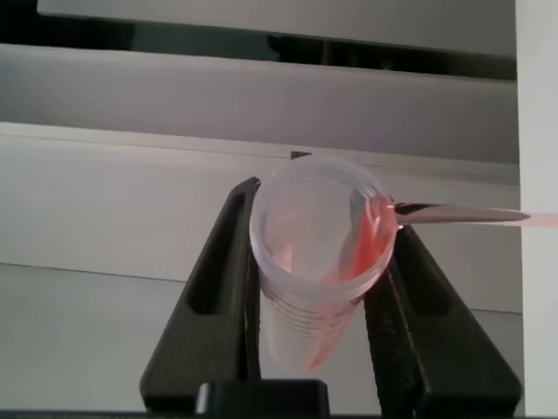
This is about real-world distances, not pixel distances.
**Measure the straight-line distance from the spot at (480,81) to the spot at (17,304). A rough figure will do. Tell me briefly.**
Somewhere around 136 cm.

**How far is the spot at (290,26) from where the picture was taken? A rough figure will do. Tell me briefly.**
Around 127 cm.

**Give the depth of the spot at (80,391) relative to the camera. A rough figure will do. Tell me briefly.**
Estimated at 98 cm.

**Compute the depth of the spot at (342,89) in camera coordinates. A rough figure will do. Tell me briefly.**
94 cm.

**Given 200 cm, is the spot at (310,131) nearer the camera than that? True or false?**
true

**Compare the spot at (426,197) with the spot at (480,81): which one is closer to the camera? Tell me briefly.**
The spot at (426,197) is nearer the lens.

**How far away does the spot at (17,304) sit from the point where this was shot? A rough figure will do. Tell me briefly.**
I'd estimate 103 cm.

